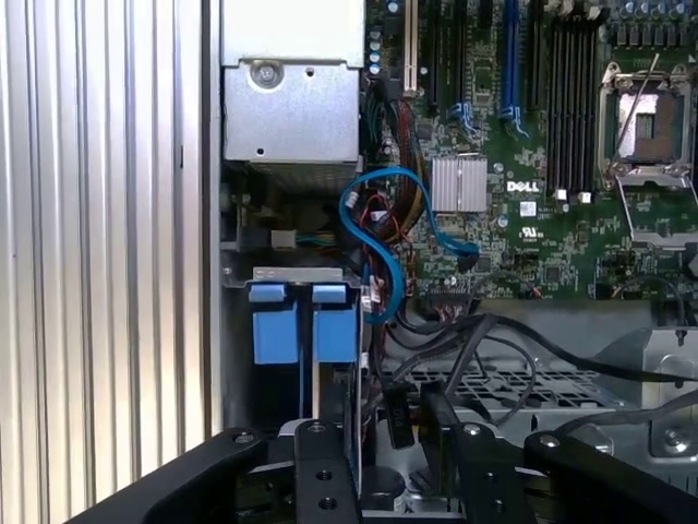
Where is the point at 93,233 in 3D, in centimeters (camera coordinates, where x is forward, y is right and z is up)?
(35.1, -20.9, 2.9)

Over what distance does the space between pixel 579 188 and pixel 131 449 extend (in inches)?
16.89

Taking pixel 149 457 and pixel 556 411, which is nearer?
pixel 556 411

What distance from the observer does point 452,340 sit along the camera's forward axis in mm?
352

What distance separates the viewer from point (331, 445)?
10.9 cm

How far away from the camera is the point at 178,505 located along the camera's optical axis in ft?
0.293

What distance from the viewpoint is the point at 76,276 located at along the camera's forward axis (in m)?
0.352

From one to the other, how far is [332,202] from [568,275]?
0.207 metres

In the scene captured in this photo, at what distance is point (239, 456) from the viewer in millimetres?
104

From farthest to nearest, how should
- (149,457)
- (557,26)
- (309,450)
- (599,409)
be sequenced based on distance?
(149,457) > (557,26) > (599,409) > (309,450)

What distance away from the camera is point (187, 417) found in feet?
1.190

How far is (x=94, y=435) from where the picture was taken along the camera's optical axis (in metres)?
0.358

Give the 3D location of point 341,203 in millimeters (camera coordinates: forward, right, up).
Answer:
(251, -4, 37)

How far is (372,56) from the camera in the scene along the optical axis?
0.331 metres

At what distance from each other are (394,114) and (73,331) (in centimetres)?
30.8

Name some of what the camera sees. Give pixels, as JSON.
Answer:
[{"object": "blue wire", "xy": [395, 277]}]

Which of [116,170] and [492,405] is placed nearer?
[492,405]

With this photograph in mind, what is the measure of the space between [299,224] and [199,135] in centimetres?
11.3
